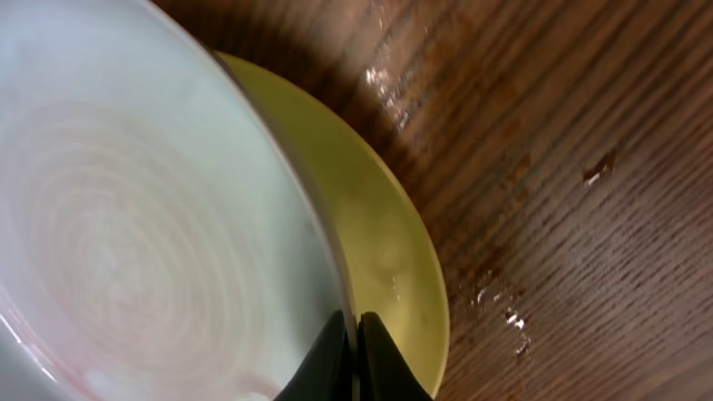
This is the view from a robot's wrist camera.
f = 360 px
- Figure out whether the spot at 46,235 or the spot at 684,41 is nearer the camera.
- The spot at 684,41.
- What's the camera's distance to the yellow plate at 383,245?
- 12.3cm.
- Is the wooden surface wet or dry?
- Wet in spots
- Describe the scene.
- A large, pale, round dish-like object fills the left side of the view, tilted above a flat yellow-green round object. Both are over a dark brown wood-grain surface with a few shiny wet spots. Black gripper tips reach in from the bottom edge, at the rim of the pale object.
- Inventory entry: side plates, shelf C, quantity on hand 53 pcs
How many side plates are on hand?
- 53 pcs
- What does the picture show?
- A black gripper at the rim of a pale round dish, with a yellow-green disc beneath it on a wood-grain surface.
